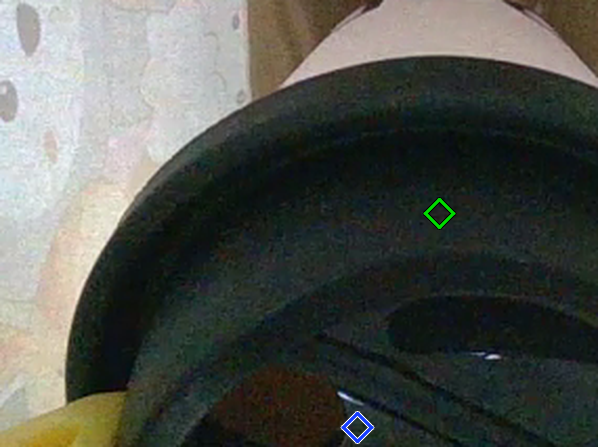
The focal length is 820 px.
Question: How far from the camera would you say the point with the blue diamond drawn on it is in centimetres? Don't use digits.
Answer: eight centimetres

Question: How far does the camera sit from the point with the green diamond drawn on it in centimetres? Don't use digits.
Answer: seven centimetres

